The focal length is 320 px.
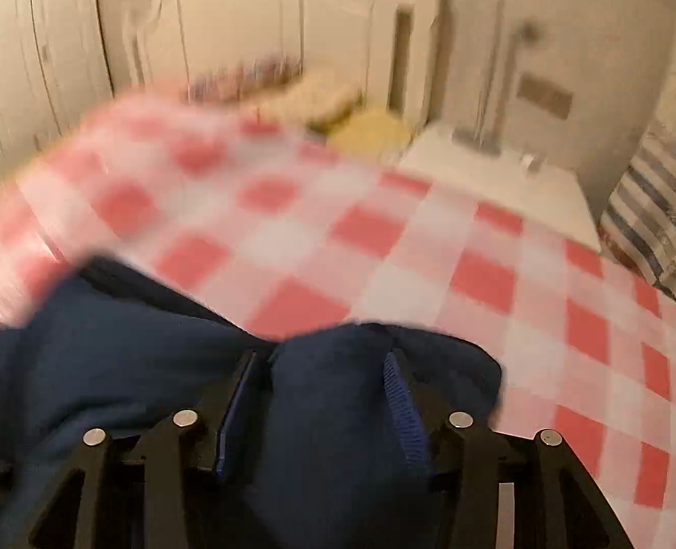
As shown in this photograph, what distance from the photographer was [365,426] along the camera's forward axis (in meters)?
0.099

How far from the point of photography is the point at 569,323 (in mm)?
223

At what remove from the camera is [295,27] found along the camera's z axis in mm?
838

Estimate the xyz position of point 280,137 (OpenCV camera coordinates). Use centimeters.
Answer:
(-7.5, -18.2, 38.9)

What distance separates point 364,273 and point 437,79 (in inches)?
35.03

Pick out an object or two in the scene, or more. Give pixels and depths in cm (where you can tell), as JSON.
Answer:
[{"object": "striped curtain", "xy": [666, 219]}, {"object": "jacket", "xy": [326, 405], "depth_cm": 10.4}]

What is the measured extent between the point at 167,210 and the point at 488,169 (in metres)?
0.721

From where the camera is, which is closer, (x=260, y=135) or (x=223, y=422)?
(x=223, y=422)

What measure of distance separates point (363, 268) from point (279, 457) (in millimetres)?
182

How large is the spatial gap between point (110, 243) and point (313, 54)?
0.982 meters

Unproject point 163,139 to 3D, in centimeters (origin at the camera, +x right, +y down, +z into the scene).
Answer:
(-21.5, -17.0, 32.5)

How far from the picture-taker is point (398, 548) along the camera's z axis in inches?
2.66

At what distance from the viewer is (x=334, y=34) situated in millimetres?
812

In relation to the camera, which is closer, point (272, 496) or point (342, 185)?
point (272, 496)

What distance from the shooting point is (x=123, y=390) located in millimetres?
101

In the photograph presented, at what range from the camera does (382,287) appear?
0.793 ft

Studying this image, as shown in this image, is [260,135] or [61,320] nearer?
[61,320]

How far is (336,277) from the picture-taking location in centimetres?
24.6
